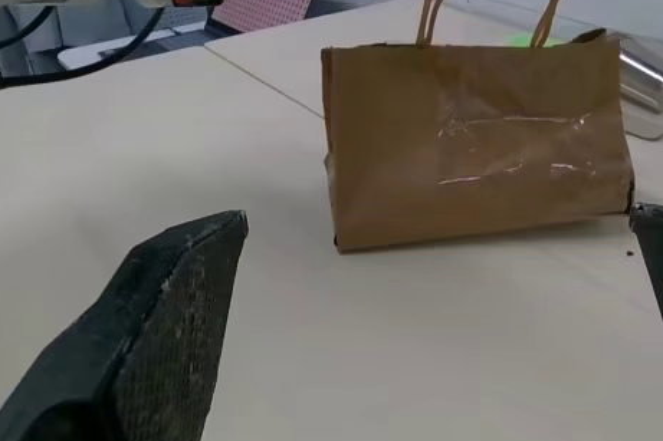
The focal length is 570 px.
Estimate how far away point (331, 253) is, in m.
0.384
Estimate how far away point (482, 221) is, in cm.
38.5
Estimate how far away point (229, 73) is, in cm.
66.0
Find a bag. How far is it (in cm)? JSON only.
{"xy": [475, 148], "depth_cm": 38.1}
